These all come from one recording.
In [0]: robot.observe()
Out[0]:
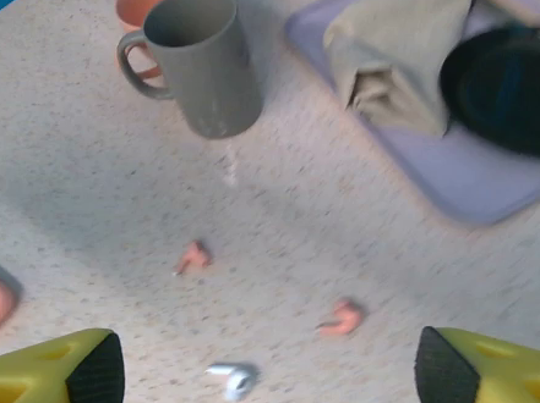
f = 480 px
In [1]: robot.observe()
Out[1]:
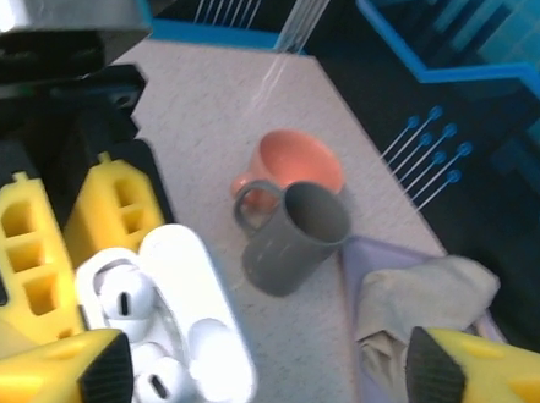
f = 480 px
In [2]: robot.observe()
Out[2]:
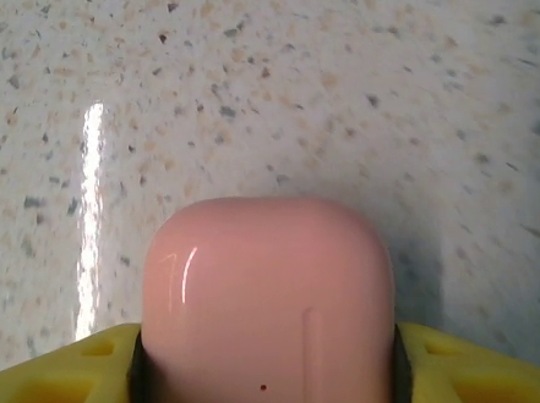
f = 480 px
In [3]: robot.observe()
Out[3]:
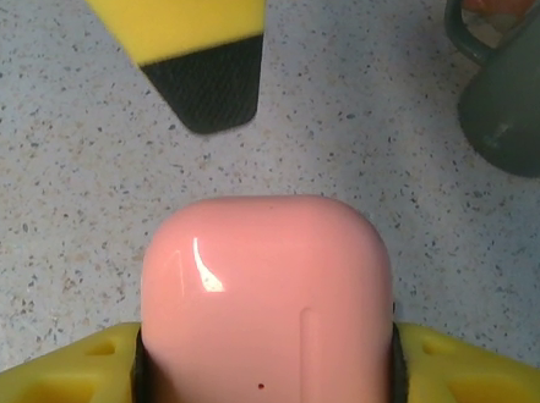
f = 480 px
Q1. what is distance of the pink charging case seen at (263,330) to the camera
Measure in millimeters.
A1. 77 mm.

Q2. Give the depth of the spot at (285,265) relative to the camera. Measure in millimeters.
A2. 77 mm.

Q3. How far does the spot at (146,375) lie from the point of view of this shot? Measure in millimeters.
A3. 85 mm.

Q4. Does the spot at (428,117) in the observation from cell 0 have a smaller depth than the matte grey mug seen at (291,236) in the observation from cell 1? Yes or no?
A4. Yes.

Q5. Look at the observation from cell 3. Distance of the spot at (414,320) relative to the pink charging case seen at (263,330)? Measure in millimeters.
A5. 185 mm.

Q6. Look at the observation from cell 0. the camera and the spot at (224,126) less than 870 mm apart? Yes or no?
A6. Yes.

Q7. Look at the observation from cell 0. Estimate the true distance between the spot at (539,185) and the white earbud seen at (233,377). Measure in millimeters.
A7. 267 mm.

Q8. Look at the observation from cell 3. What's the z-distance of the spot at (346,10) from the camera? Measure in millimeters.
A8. 319 mm.

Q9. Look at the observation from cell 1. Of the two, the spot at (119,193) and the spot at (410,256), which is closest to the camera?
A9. The spot at (119,193).

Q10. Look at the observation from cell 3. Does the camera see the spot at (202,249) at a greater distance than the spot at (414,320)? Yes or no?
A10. No.

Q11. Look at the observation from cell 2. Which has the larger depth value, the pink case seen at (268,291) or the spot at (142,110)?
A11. The spot at (142,110).

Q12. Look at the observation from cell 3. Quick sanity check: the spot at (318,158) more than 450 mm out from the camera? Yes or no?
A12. No.

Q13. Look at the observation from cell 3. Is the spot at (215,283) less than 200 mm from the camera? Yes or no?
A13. Yes.

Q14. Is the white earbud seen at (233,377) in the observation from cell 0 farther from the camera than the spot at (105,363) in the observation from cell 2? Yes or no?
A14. Yes.

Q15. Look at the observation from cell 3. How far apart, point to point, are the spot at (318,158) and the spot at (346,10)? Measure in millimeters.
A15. 118 mm.

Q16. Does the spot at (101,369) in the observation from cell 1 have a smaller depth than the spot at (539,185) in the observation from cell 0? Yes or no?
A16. Yes.

